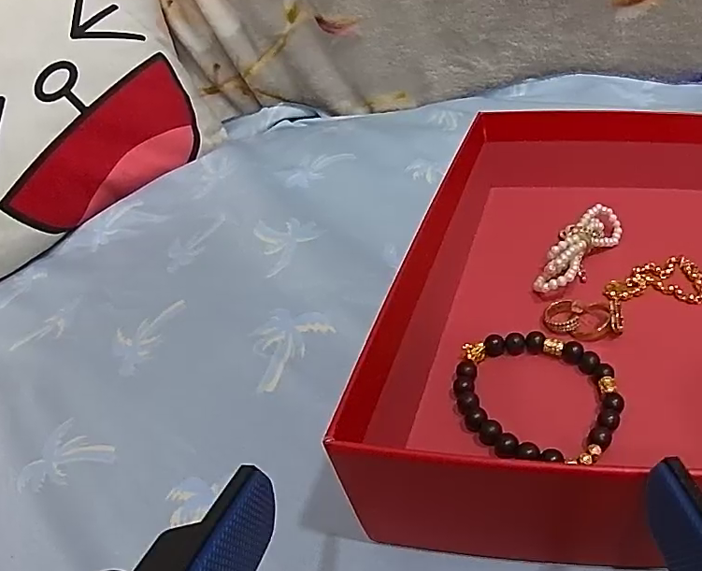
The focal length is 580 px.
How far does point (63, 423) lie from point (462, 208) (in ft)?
0.71

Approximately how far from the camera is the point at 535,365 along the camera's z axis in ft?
0.69

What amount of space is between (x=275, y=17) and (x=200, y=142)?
0.432 feet

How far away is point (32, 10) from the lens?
386 mm

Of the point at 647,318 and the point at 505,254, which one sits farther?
the point at 505,254

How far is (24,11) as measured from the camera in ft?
1.25

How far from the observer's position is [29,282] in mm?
392

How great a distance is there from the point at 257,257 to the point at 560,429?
0.658ft

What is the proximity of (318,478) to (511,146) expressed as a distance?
8.55 inches

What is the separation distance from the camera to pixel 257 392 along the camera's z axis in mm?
234

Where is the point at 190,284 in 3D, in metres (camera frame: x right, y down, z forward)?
(-0.093, -0.001, 0.324)

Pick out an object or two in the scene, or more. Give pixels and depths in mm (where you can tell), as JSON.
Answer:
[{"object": "cartoon-face cushion", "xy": [7, 133], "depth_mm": 374}, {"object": "red tray", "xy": [632, 515]}]

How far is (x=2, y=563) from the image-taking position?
17.7cm

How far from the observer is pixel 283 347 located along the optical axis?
10.08 inches

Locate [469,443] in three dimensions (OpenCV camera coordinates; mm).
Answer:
(39, 53, 185)

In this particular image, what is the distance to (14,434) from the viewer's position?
24.3 centimetres

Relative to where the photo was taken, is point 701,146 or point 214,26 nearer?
point 701,146
